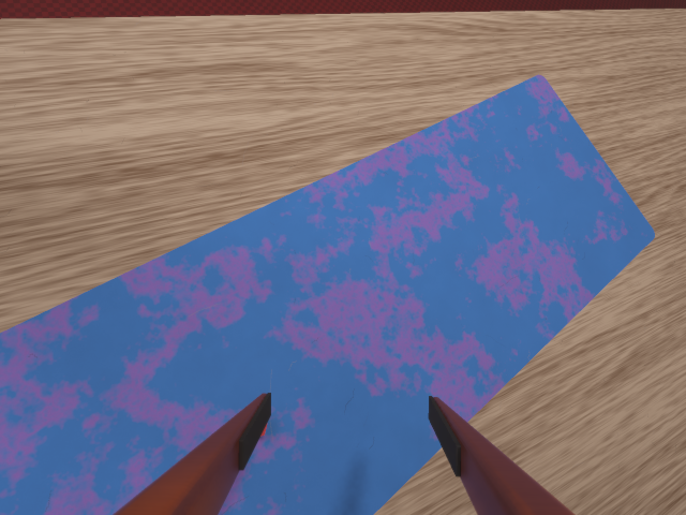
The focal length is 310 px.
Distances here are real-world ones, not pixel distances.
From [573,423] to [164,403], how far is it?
1.012ft

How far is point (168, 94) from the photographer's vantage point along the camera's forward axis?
0.235 m

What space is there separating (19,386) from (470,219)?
0.327 metres

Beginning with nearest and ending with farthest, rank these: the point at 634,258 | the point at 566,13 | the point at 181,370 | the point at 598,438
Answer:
the point at 181,370, the point at 598,438, the point at 634,258, the point at 566,13

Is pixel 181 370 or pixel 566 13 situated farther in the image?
pixel 566 13

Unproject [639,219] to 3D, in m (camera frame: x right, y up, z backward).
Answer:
(0.317, 0.041, -0.336)

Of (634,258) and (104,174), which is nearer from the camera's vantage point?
(104,174)

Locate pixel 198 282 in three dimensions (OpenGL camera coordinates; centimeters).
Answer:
(-9.6, -1.7, -21.0)

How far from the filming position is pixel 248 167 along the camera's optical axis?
0.238m

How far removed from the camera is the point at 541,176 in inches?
12.35

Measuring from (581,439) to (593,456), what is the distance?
16 millimetres

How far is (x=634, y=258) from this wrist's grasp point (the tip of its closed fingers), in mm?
350

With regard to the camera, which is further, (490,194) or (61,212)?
(490,194)

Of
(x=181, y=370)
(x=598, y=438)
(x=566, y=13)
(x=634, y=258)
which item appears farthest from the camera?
(x=566, y=13)

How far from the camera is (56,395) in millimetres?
177

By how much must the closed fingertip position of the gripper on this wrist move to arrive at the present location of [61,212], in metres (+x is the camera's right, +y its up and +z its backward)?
(-0.181, 0.094, -0.059)

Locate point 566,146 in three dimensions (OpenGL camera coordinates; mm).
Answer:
(237, 118, -333)

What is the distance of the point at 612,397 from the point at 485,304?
0.469 feet

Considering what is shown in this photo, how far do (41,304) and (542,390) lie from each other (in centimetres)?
35.9

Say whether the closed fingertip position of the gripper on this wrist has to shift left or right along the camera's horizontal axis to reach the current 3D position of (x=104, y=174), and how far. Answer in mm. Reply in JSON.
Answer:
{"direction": "left", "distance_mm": 163}

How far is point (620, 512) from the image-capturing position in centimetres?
24.9

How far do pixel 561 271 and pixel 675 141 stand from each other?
10.92 inches

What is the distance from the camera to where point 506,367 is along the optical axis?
9.98 inches

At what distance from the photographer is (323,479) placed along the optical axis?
0.201 m

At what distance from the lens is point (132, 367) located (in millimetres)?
189

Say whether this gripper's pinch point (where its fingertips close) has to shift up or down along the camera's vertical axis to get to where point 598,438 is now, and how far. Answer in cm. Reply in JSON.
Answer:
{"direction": "down", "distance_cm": 8.3}

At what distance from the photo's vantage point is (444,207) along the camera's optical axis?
10.81 inches
